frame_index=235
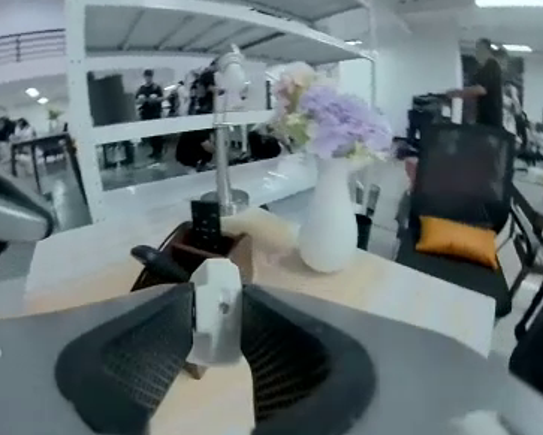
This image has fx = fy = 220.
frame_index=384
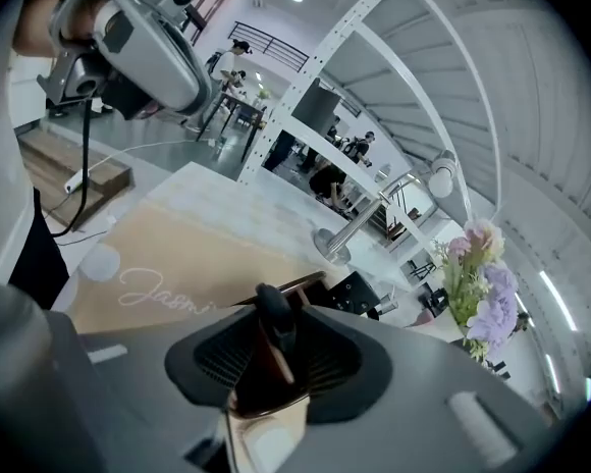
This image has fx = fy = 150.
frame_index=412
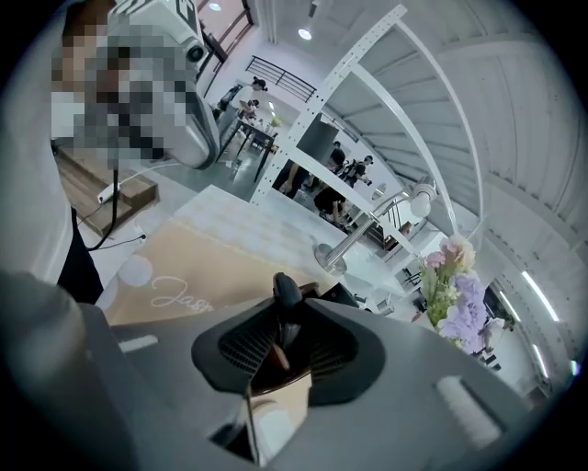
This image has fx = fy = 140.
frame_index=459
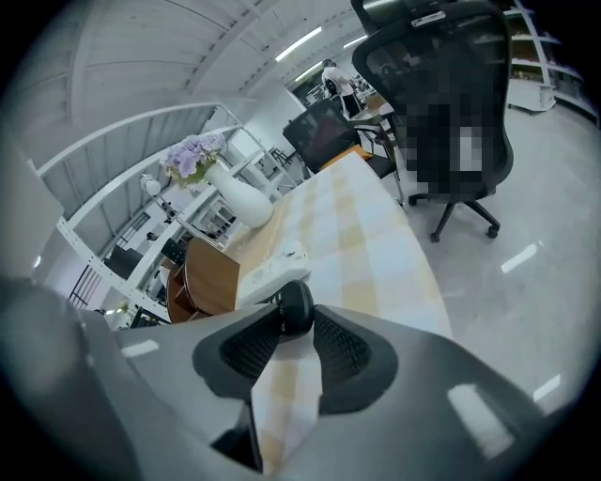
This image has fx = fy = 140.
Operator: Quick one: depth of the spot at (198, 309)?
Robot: 167 millimeters
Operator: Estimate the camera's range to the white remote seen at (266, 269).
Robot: 189 millimeters
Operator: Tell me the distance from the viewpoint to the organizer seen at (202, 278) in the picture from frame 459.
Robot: 206 millimeters
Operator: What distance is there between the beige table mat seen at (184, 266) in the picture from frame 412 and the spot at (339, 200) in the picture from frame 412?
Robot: 2480 millimeters
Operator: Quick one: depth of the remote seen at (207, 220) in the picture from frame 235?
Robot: 292 millimeters
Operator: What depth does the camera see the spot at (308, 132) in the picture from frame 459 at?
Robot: 981 millimeters
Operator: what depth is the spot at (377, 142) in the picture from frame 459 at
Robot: 1212 millimeters
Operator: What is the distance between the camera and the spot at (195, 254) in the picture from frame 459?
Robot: 229 millimeters
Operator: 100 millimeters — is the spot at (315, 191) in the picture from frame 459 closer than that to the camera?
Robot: no
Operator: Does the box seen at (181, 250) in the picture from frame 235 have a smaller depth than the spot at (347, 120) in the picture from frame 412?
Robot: yes
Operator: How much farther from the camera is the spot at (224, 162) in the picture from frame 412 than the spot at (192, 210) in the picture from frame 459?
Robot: 1374 millimeters
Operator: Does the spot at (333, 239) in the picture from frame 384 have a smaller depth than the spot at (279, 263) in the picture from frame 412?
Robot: no
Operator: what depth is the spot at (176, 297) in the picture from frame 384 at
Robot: 168 millimeters
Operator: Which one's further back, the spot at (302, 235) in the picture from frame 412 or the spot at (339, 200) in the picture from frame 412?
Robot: the spot at (339, 200) in the picture from frame 412
